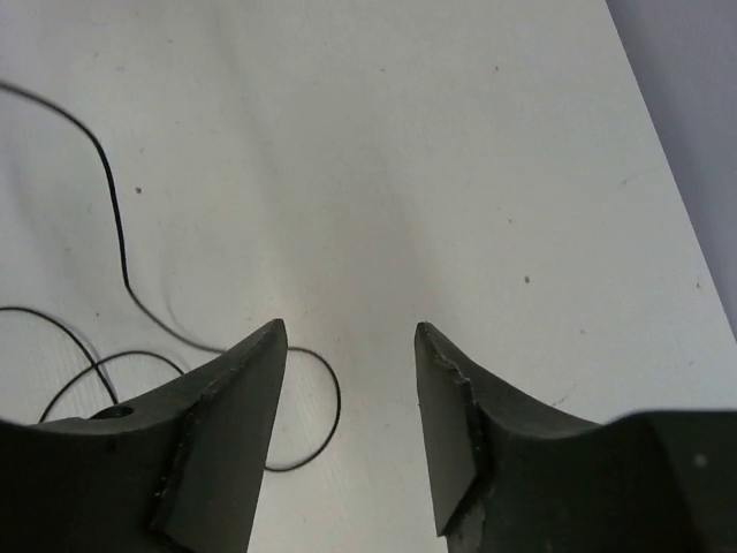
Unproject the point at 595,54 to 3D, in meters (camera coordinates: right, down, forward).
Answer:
(0.243, -0.244, 0.476)

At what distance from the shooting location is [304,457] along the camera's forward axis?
0.33 meters

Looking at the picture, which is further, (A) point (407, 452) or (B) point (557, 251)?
(B) point (557, 251)

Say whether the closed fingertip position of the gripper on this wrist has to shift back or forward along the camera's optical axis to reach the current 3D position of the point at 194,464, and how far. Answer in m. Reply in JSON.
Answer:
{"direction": "back", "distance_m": 0.077}

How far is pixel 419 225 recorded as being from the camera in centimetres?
38.9

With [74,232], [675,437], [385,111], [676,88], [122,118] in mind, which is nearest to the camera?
[675,437]

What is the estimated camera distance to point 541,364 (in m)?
0.40

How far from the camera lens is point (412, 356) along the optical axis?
0.37 metres

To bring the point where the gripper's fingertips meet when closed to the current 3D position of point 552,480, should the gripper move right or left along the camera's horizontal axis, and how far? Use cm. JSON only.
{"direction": "right", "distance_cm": 2.6}

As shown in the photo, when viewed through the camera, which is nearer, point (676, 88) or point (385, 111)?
point (385, 111)

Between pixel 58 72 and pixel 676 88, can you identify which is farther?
pixel 676 88

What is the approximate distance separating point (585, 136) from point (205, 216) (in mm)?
375

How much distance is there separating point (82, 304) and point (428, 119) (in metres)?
0.32

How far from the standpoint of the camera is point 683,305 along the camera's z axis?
453 millimetres

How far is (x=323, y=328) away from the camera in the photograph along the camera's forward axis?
0.35 metres

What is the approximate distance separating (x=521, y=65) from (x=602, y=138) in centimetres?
11.3

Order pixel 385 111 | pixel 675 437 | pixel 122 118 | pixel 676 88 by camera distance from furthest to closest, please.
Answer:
pixel 676 88 > pixel 385 111 > pixel 122 118 > pixel 675 437

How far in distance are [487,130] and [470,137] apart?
0.02 m

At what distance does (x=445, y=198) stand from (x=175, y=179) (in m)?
0.22

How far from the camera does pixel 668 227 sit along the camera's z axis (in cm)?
46.4

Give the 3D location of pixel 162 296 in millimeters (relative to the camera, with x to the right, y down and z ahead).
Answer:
(-149, 10, 325)

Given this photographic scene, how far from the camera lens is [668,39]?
0.45 meters

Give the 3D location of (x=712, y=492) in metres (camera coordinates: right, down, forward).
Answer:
(0.023, 0.014, 0.030)

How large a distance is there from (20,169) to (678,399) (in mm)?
591

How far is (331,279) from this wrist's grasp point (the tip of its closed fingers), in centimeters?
21.3

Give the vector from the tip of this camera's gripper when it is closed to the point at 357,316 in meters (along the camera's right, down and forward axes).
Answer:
(-0.003, 0.010, 0.212)

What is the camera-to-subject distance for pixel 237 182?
35.3 cm
